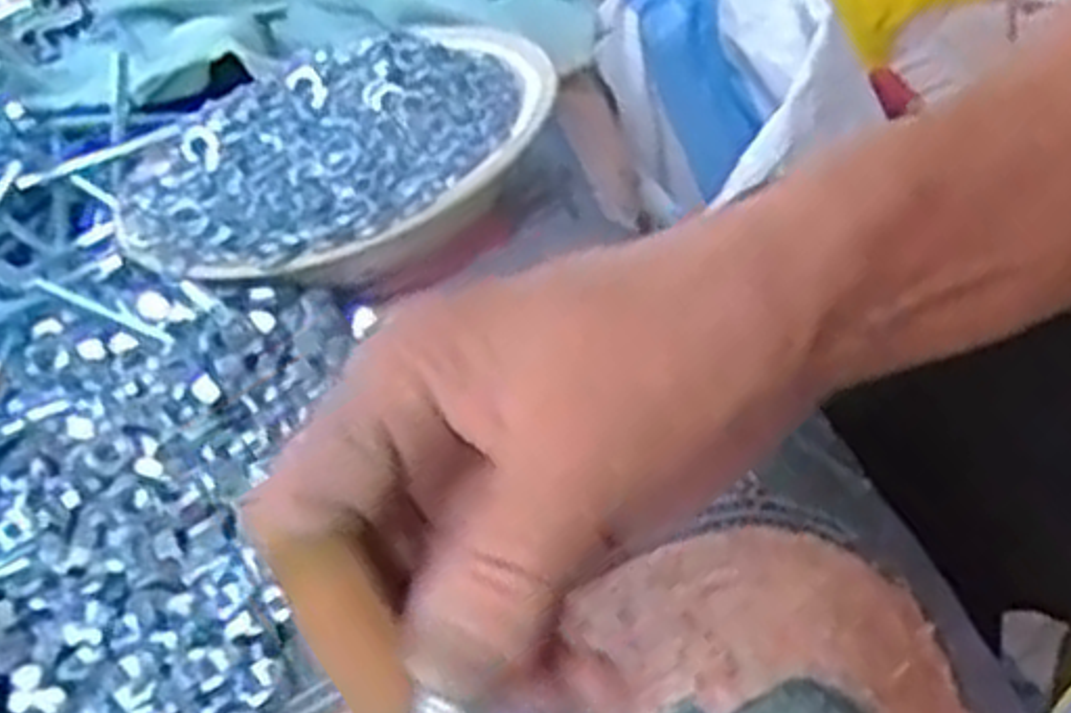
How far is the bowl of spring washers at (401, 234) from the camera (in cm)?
58.6
